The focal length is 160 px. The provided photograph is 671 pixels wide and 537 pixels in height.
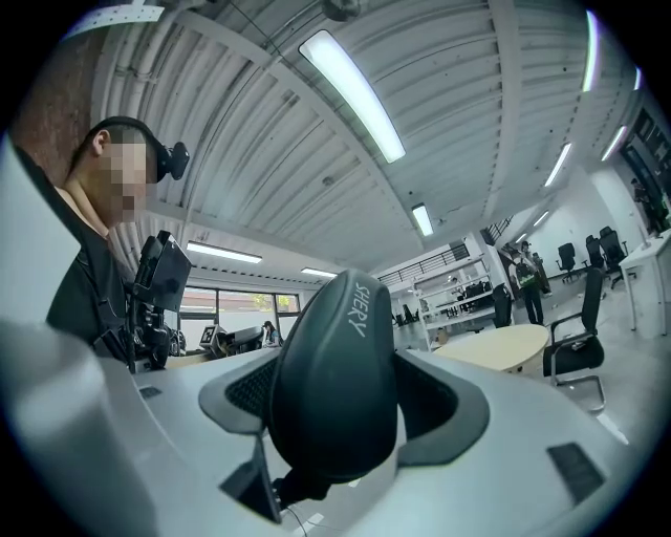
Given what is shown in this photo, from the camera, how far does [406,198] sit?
7.681 ft

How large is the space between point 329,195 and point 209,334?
209.2cm

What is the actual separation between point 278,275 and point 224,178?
10.349 ft

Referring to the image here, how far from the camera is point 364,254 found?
4117mm

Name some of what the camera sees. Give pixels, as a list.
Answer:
- round beige table [493,347]

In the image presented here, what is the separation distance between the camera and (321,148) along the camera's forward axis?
4.542ft

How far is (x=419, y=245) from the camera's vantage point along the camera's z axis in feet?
12.90

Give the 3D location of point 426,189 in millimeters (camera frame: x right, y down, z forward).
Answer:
(1420, -1327, 2182)

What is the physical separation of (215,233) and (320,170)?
1701 mm

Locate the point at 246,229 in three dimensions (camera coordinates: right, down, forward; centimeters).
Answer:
(-140.3, -66.4, 221.8)

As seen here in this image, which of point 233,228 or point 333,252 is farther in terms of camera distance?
point 333,252

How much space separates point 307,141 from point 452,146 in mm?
1795

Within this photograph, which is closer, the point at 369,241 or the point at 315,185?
the point at 315,185

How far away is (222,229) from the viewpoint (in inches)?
75.37

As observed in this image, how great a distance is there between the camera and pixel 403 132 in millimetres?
1301

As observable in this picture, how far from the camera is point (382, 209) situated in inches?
99.14

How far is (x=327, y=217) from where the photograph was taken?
8.097 feet

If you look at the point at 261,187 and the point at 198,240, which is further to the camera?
the point at 198,240
